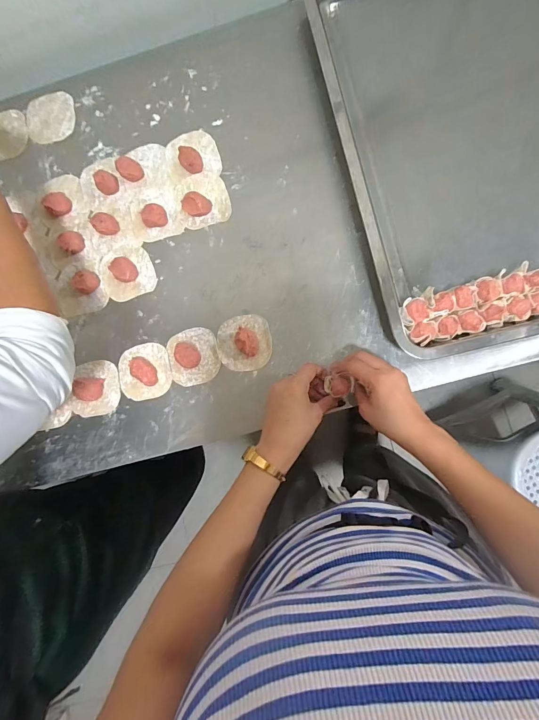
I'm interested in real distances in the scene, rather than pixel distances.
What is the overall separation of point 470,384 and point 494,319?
862mm

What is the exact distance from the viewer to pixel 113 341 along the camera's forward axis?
0.517m

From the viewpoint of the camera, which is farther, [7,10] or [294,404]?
[7,10]

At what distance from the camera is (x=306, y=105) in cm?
52.1

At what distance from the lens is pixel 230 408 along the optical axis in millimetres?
495

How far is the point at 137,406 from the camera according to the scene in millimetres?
509

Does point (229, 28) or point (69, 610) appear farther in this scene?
point (229, 28)

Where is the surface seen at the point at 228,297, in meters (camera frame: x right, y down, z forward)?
(-0.058, -0.090, 0.502)

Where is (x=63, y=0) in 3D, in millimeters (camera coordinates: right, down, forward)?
(-281, -491, 483)

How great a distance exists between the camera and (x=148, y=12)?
515 mm

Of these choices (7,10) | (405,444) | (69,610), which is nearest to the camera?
(405,444)

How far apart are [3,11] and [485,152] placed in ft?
2.293

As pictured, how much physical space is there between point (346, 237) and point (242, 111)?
0.248 meters

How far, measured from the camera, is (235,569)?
0.344 meters

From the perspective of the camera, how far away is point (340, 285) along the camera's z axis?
49.3 centimetres

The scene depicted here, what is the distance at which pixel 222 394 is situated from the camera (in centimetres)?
49.8

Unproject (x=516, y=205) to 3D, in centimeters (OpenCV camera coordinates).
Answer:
(34.1, -21.3, 48.7)

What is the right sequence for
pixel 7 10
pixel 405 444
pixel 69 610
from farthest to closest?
pixel 7 10, pixel 69 610, pixel 405 444

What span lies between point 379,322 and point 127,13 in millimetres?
573

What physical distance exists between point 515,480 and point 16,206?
106.8 centimetres

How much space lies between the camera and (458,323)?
445 millimetres

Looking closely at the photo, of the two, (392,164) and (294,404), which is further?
(392,164)

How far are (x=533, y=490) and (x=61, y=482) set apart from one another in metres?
0.906
